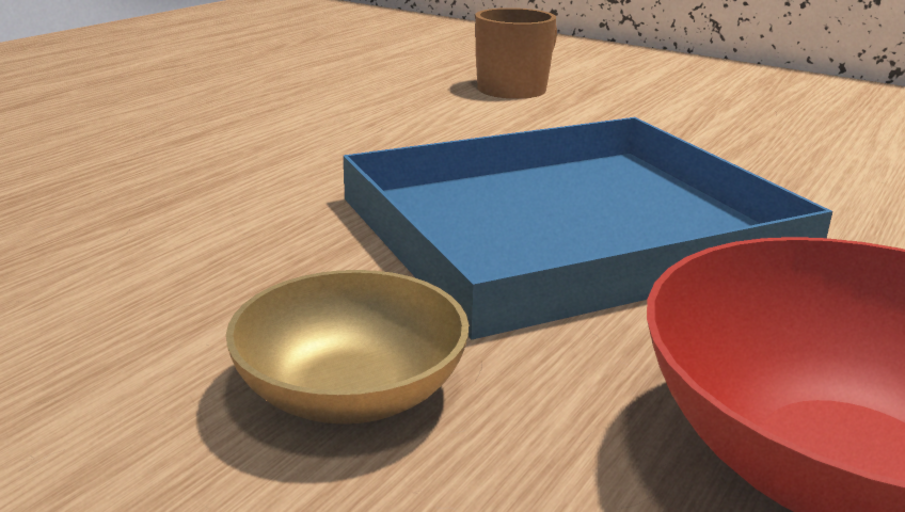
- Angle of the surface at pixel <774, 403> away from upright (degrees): 79
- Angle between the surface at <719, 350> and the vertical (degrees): 45
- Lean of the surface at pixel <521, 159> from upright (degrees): 0
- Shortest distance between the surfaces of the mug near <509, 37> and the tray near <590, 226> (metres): 0.163
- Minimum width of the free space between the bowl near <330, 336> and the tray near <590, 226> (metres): 0.017
